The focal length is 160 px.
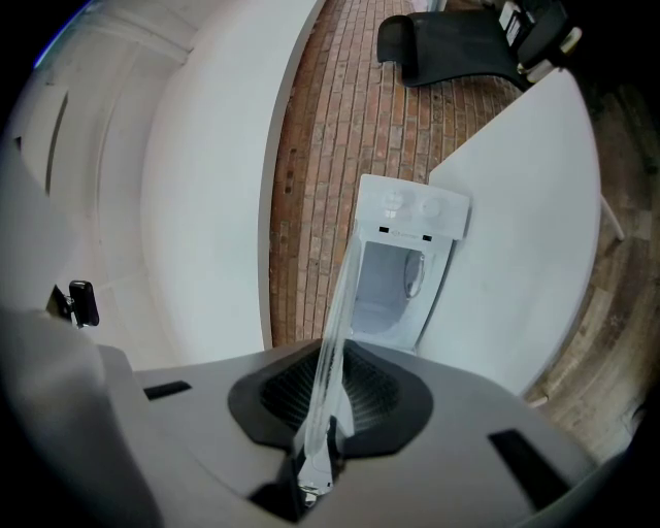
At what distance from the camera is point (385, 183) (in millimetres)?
291

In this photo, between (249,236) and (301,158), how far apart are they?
444mm

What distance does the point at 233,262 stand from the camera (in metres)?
0.717

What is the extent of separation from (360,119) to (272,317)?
117.9 centimetres

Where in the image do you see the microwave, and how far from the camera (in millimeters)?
(399,271), 593 millimeters

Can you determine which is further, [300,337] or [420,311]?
[300,337]

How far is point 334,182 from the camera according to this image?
2.133 ft

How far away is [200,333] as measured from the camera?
3.328 feet

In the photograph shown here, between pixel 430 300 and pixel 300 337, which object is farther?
pixel 300 337

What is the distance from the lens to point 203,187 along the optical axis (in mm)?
652

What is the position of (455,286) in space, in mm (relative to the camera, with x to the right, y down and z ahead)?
(300, 58, 320)

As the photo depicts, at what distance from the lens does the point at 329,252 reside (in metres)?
0.737

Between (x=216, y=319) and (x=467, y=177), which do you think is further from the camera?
(x=216, y=319)

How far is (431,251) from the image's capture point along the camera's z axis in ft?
1.132

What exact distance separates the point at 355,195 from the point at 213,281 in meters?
0.905

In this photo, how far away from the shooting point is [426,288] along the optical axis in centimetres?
38.7

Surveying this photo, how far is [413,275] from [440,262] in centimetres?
16.0

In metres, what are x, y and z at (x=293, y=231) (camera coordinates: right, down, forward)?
(-0.192, -0.154, 0.753)
